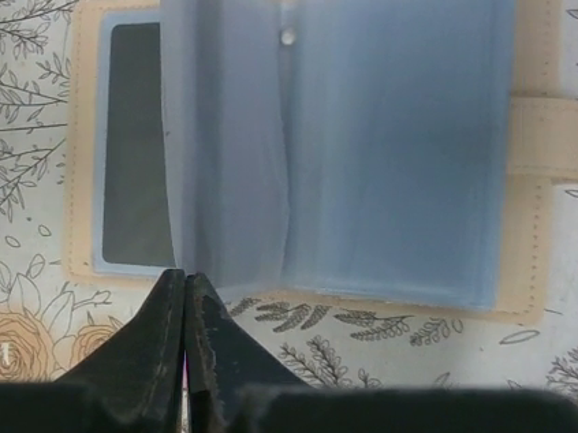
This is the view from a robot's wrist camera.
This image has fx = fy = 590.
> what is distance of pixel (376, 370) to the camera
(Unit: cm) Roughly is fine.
20 centimetres
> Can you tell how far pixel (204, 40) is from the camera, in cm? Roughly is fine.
16 centimetres
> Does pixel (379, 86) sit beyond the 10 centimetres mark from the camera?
yep
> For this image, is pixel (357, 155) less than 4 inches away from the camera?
nope
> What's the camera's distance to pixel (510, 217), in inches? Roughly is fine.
7 inches
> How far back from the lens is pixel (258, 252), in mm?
181 millimetres
